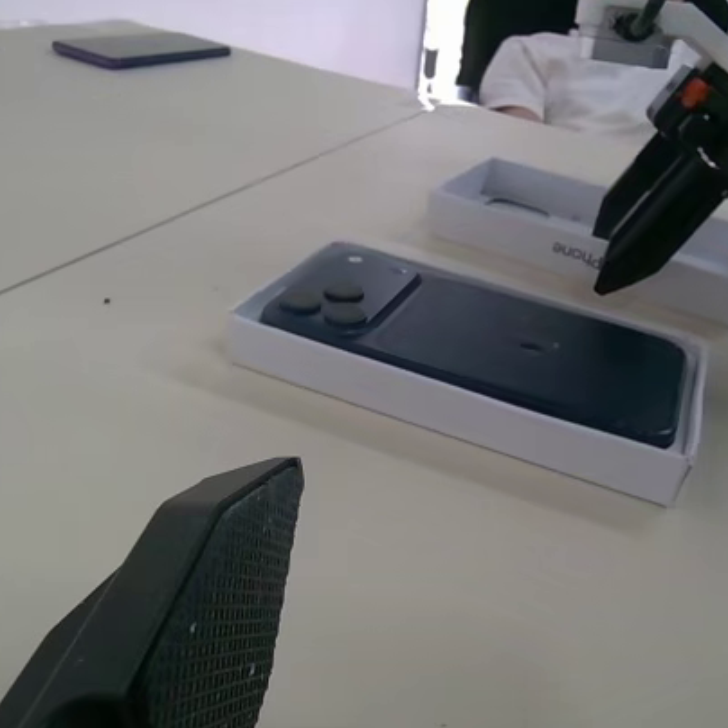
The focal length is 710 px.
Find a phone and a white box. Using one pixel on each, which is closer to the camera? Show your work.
Phone: at (554, 361), depth ~ 26.7 cm
White box: at (482, 208), depth ~ 39.2 cm
Comparison: 26.7 < 39.2
Answer: phone
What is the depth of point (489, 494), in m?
0.231
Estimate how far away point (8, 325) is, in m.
0.268
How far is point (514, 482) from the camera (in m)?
0.238
